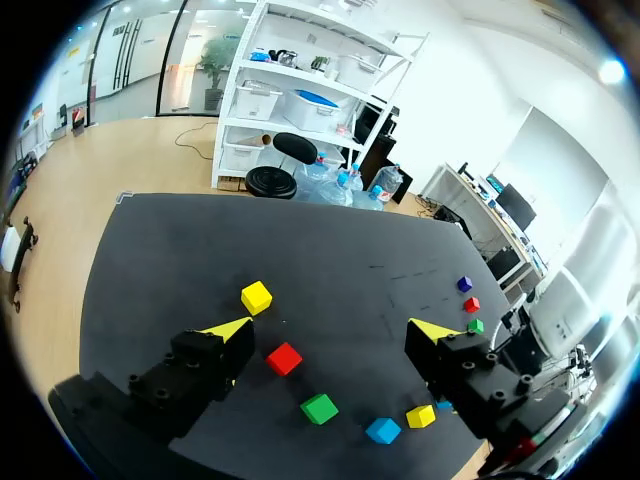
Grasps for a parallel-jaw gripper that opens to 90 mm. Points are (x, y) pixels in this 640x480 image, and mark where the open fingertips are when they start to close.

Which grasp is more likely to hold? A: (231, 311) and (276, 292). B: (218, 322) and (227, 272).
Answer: A

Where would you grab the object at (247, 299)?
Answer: [[233, 283], [280, 319]]

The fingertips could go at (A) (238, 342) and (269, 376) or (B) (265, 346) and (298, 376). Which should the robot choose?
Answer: B

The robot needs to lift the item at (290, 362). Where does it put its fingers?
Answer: [[268, 345], [295, 375]]

